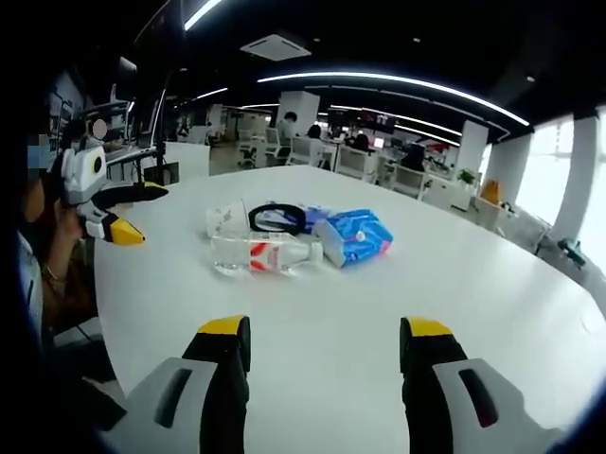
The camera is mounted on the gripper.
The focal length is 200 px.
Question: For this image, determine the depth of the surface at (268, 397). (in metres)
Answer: 0.14 meters

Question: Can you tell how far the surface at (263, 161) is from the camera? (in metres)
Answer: 3.73 meters

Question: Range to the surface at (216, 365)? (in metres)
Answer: 0.06 meters

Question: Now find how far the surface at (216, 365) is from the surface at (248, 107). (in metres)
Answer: 6.26 meters

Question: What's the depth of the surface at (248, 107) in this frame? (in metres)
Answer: 4.74 meters

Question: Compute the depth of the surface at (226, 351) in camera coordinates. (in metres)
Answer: 0.07 meters

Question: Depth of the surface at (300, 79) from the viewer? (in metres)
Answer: 4.58 meters

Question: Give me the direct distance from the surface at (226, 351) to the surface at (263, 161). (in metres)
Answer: 4.09 meters

